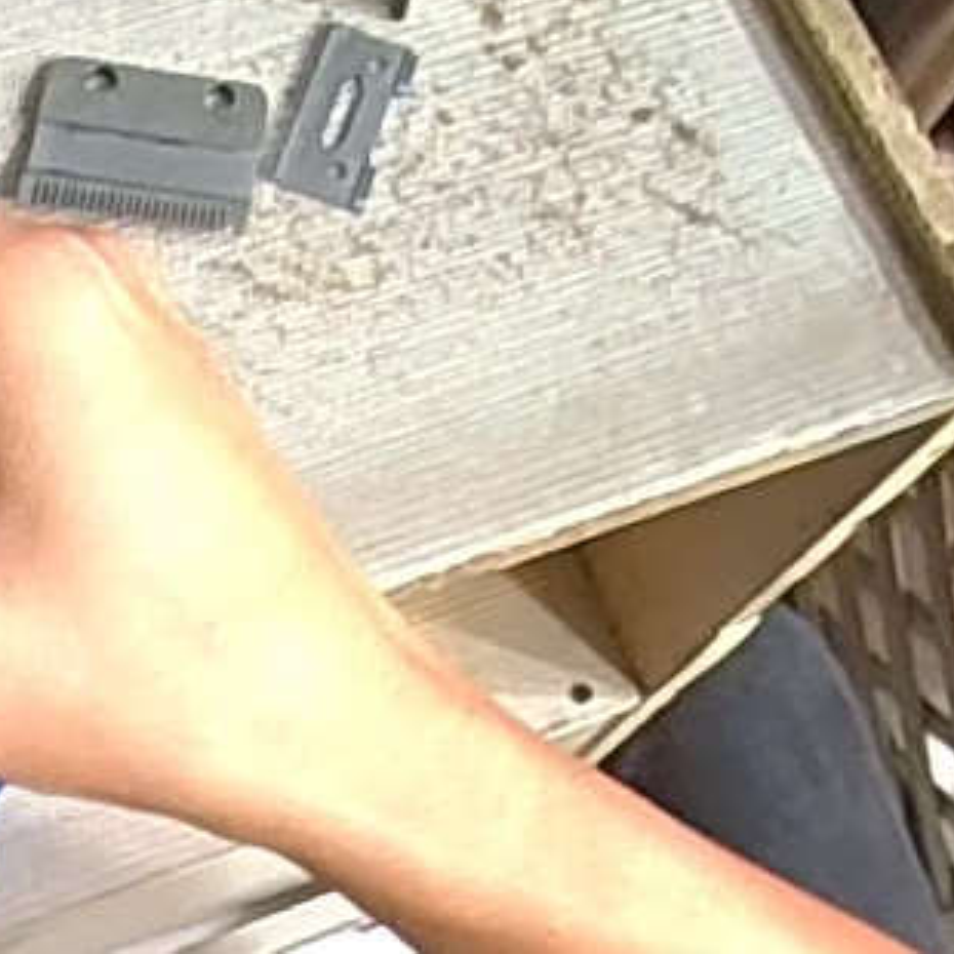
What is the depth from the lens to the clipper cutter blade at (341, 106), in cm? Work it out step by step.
Edges: (370, 34), (308, 198)
Actual size parallel to the image plane ~ 3.6 cm
Size in pixels = sqrt((370 - 308)**2 + (198 - 34)**2) = 175 px
Focal length ~ 1770 px
Depth = focal length * actual size / size in pixels = 1770 * 3.6 / 175 = 36.4 cm
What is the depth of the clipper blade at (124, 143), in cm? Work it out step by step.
Edges: (22, 124), (261, 162)
Actual size parallel to the image plane ~ 4.9 cm
Size in pixels = sqrt((261 - 22)**2 + (162 - 124)**2) = 242 px
Depth = focal length * actual size / size in pixels = 1770 * 4.9 / 242 = 35.8 cm
